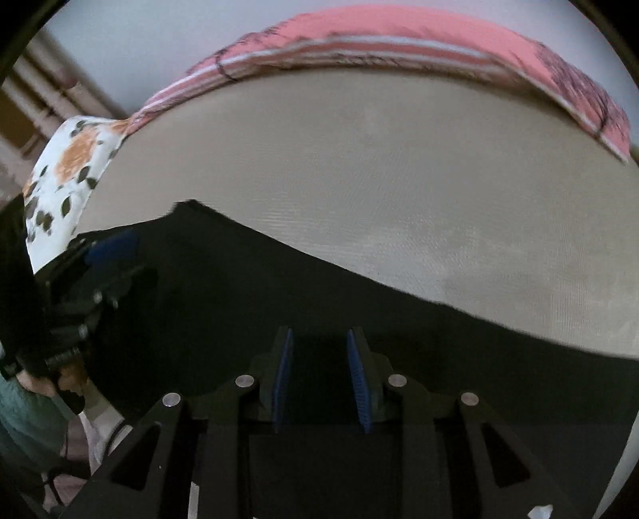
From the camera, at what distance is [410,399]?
0.222 feet

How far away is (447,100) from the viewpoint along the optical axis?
0.634ft

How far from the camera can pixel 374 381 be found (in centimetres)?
7.8

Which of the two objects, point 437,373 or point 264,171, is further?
point 264,171

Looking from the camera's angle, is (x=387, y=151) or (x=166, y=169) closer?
(x=387, y=151)

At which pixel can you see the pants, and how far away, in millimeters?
(280, 288), 169 millimeters

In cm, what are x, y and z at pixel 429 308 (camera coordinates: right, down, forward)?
(7.0, 2.4, 14.0)

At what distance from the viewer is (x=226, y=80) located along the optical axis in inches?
12.10

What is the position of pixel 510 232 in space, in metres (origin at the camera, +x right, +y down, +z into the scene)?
(0.142, -0.027, 0.139)

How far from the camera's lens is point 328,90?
0.788ft

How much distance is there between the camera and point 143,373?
0.167 meters

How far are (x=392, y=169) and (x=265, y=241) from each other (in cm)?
11.6

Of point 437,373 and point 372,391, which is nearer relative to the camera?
point 372,391

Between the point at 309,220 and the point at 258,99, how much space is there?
0.741ft

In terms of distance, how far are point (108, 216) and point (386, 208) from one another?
432mm

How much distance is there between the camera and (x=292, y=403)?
0.136 metres

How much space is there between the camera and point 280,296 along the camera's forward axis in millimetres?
166

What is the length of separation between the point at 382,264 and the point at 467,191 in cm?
9.3
